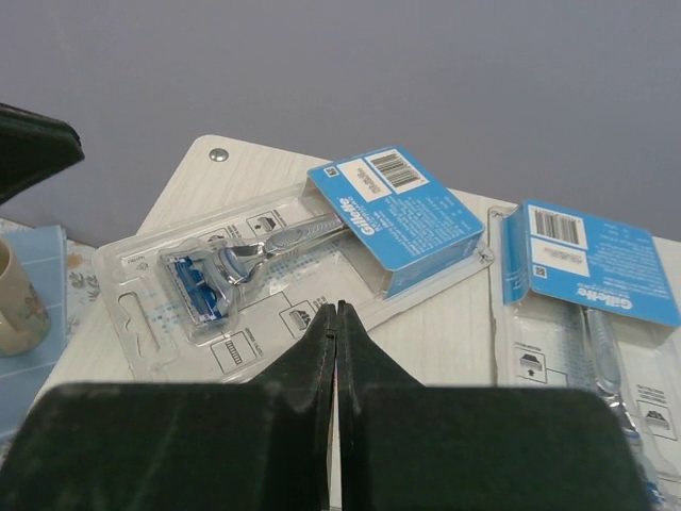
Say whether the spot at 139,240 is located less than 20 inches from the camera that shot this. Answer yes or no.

Yes.

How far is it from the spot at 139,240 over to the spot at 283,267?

3.0 inches.

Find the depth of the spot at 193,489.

1.1 inches.

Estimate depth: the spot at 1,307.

16.9 inches.

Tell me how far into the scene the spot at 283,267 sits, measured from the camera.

8.6 inches.

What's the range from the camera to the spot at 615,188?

13.9 inches.

